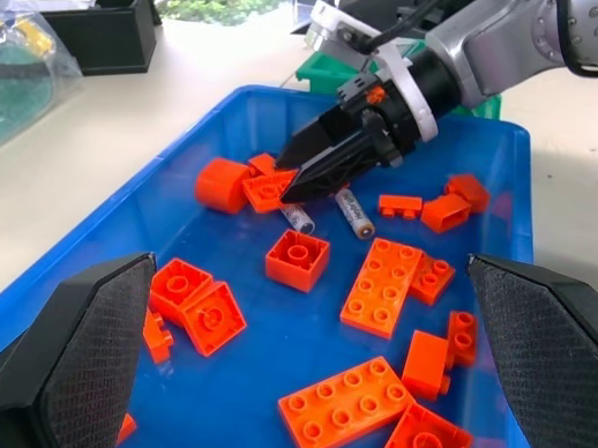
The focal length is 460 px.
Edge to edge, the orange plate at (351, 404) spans 30 mm.
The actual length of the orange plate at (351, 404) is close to 58 mm.
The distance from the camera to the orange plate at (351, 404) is 212 mm.
